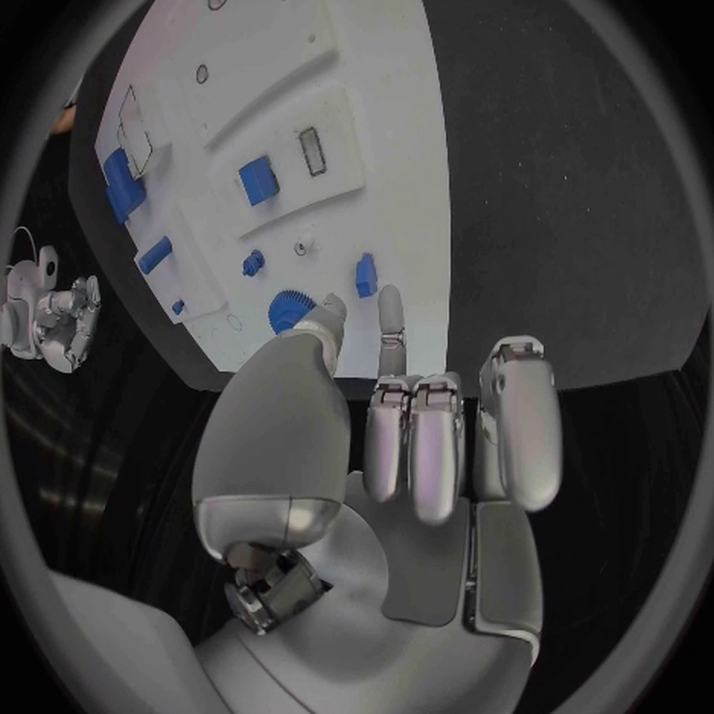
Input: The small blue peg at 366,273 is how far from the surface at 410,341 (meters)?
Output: 0.076 m
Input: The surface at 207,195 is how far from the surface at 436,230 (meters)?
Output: 0.185 m
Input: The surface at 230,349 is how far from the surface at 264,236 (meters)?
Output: 0.173 m
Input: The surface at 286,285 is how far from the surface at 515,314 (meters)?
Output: 0.200 m
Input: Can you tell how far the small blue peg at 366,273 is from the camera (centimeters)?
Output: 13.1 cm
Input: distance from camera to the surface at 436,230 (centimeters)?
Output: 11.8 cm
